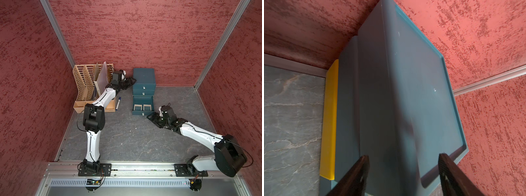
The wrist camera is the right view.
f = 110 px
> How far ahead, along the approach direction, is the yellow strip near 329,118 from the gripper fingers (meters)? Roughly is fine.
0.10
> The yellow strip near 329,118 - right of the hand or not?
no
